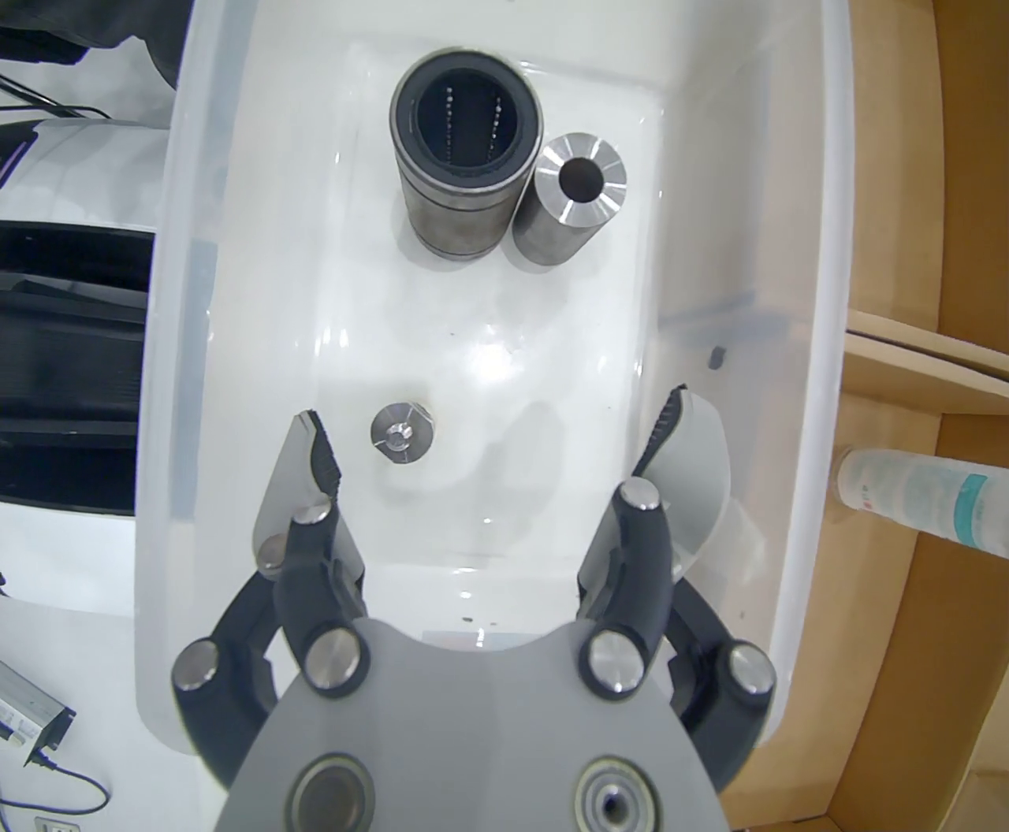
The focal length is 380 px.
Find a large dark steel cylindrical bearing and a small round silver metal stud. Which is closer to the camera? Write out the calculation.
Large dark steel cylindrical bearing: at (465, 189), depth ≈ 12.4 cm
Small round silver metal stud: at (403, 431), depth ≈ 14.6 cm
Depths: 12.4 < 14.6
Closer: large dark steel cylindrical bearing
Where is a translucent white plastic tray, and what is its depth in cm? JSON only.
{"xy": [820, 236], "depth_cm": 11.0}
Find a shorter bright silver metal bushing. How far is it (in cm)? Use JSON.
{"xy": [570, 202], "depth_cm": 14.6}
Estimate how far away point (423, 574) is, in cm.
20.2
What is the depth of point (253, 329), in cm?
18.3
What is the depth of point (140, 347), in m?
0.46
